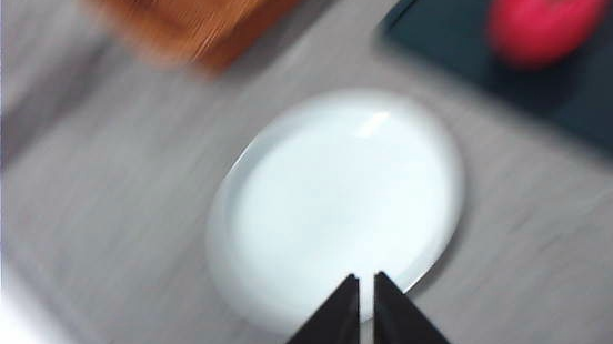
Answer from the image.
The span of the plate at (349, 186) from edge to edge is 221 mm.
Measured from the camera, the plate at (349, 186) is 402 mm away.
Measured from the camera, the tomato at (549, 7) is 380 mm away.
